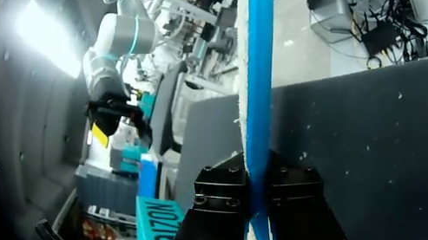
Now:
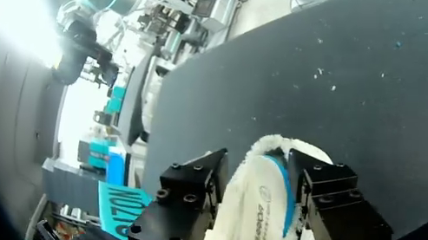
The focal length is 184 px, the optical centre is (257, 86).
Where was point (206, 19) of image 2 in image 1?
[230, 29]
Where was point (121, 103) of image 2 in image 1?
[151, 110]
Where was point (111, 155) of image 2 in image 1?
[143, 163]
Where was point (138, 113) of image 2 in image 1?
[169, 126]
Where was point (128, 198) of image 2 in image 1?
[164, 211]
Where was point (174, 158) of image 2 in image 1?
hidden
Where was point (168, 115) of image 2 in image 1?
[197, 146]
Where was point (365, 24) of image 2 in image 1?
[346, 120]
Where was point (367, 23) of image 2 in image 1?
[348, 120]
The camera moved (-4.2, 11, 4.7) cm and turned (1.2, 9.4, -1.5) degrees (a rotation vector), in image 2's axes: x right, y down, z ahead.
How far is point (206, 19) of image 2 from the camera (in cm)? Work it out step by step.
In image 1: (230, 29)
Lens distortion: too large to triangulate
Estimated depth: about 173.1 cm
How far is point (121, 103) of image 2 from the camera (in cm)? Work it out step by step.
In image 1: (151, 110)
Lens distortion: too large to triangulate
Estimated depth: about 207.9 cm
